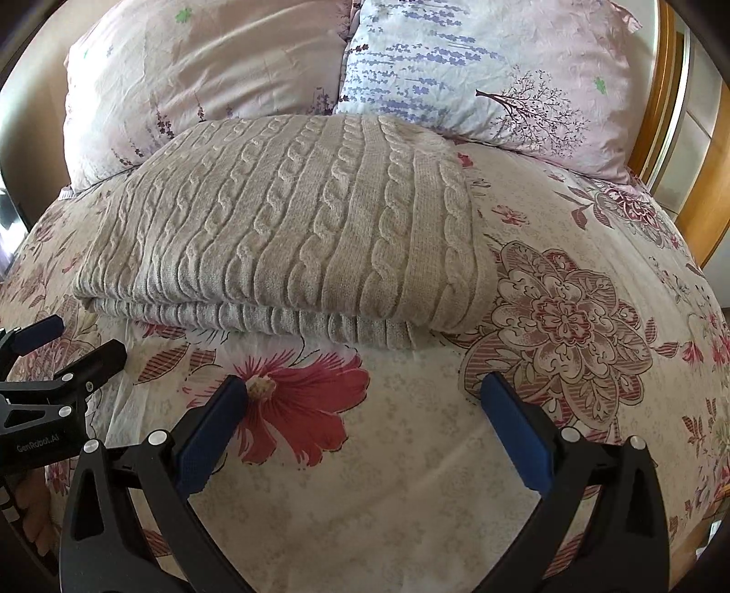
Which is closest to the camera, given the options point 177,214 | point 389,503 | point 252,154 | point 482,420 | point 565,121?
point 389,503

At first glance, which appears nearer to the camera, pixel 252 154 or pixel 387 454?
pixel 387 454

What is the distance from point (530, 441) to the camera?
0.216 feet

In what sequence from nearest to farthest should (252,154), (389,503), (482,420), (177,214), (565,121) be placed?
(389,503)
(482,420)
(177,214)
(252,154)
(565,121)

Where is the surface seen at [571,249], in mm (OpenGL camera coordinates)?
(155, 35, -167)

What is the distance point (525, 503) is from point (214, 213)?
0.187 meters

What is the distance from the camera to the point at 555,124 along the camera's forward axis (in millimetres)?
210

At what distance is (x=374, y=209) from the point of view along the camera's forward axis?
0.386 feet

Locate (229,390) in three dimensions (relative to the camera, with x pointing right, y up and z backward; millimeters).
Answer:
(-51, -35, -93)

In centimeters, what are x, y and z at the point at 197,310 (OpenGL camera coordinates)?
(-8.0, -0.7, -11.8)

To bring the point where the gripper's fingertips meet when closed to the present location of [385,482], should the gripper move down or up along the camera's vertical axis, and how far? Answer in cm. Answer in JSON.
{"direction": "down", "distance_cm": 3.0}

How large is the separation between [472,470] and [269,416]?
82 millimetres

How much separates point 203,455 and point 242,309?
2.60 inches

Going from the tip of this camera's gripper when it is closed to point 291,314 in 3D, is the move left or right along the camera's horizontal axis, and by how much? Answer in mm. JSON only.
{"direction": "left", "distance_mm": 32}

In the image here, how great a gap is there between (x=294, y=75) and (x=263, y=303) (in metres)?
0.287

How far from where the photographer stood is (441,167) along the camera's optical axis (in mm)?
136

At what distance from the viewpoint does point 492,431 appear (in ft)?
0.314

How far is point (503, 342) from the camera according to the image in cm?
12.3

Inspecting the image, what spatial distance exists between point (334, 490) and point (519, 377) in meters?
0.092

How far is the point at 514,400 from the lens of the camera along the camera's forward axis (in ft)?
0.271

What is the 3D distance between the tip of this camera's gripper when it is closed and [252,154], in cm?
13.9

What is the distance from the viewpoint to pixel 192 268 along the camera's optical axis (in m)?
0.103

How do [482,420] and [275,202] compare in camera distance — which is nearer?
[482,420]

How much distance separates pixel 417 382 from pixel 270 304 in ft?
0.222

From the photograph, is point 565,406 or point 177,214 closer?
point 565,406

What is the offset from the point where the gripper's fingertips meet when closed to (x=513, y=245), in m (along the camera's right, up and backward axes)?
(0.098, 0.070, -0.038)

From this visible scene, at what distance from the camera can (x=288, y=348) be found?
12.3cm
